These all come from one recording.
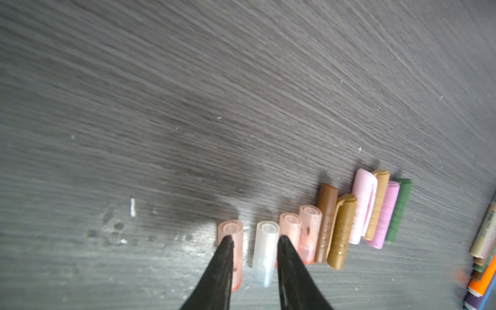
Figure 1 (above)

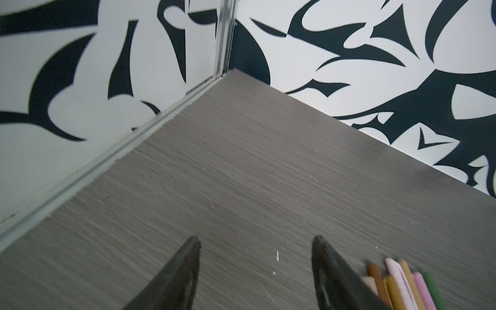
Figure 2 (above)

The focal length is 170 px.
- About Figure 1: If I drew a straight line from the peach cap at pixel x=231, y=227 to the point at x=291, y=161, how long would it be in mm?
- It's about 57 mm.
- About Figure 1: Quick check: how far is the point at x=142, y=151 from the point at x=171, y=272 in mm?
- Somewhere around 71 mm.
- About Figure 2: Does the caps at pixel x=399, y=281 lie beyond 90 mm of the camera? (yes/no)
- Yes.
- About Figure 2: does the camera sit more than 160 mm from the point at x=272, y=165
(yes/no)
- Yes.
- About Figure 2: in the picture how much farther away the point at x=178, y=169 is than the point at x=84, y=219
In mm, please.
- It's 68 mm farther away.
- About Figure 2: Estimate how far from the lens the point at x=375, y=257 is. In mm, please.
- It's about 253 mm away.
